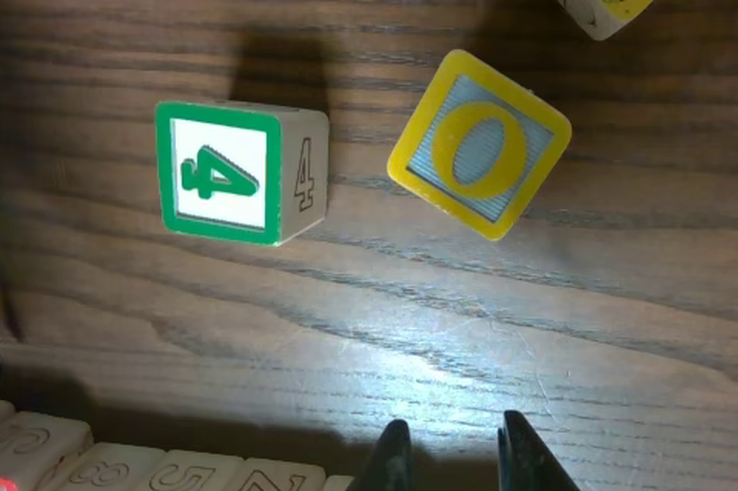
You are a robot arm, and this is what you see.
In the wrist camera view, aligning the jaws with the cube located at [483, 143] takes a move of 1 centimetre to the right and 5 centimetres up.
The distance between the camera and the cube located at [483, 143] comes out to 10 centimetres.
